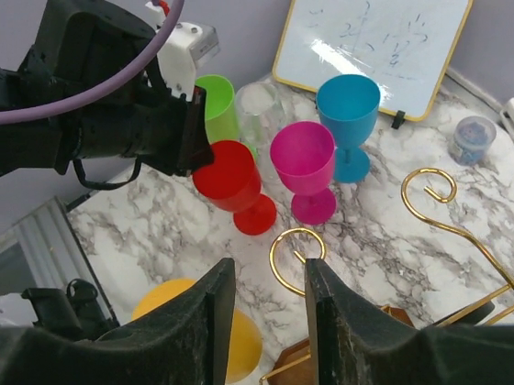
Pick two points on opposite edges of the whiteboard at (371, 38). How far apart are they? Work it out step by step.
Actual size ~ 29.5 cm
Edge pixels: (289, 15), (448, 61)
Size in pixels = sqrt((448 - 289)**2 + (61 - 15)**2) = 166 px
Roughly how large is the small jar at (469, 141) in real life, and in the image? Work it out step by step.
Actual size ~ 7.6 cm
Edge pixels: (457, 161), (484, 118)
Size in pixels = sqrt((484 - 457)**2 + (161 - 118)**2) = 51 px
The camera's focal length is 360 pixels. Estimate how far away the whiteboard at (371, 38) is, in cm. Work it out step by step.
Depth = focal length * actual size / size in pixels = 360 * 29.5 / 166 = 64.0 cm
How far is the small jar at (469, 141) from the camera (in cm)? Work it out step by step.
Depth = focal length * actual size / size in pixels = 360 * 7.6 / 51 = 53.6 cm
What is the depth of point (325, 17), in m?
0.639
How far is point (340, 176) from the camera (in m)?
0.614
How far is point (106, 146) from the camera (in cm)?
30.4
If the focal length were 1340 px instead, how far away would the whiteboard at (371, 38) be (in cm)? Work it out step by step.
Depth = focal length * actual size / size in pixels = 1340 * 29.5 / 166 = 238.1 cm
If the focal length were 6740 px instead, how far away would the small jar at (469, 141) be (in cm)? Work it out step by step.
Depth = focal length * actual size / size in pixels = 6740 * 7.6 / 51 = 1004.4 cm
